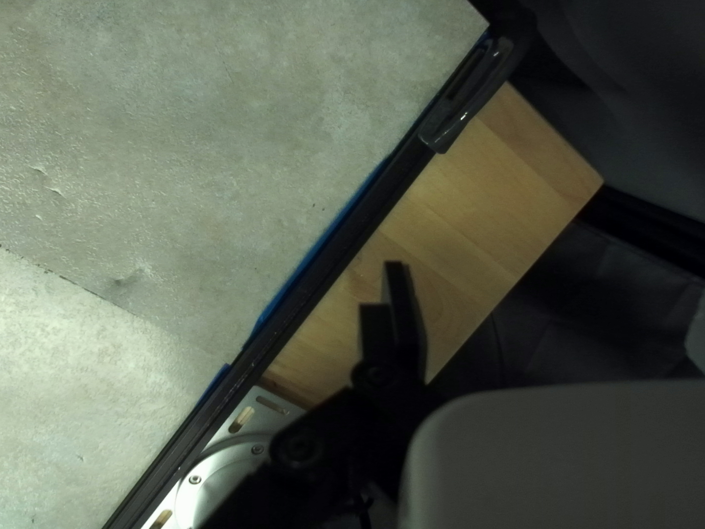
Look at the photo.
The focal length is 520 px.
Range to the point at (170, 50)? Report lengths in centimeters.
31.1 centimeters
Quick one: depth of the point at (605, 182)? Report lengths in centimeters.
41.9 centimeters
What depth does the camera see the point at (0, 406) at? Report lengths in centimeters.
37.1 centimeters
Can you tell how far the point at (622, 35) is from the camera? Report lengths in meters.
0.286 meters
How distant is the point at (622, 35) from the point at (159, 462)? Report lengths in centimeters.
42.8 centimeters
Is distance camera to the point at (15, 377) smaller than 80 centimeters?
yep
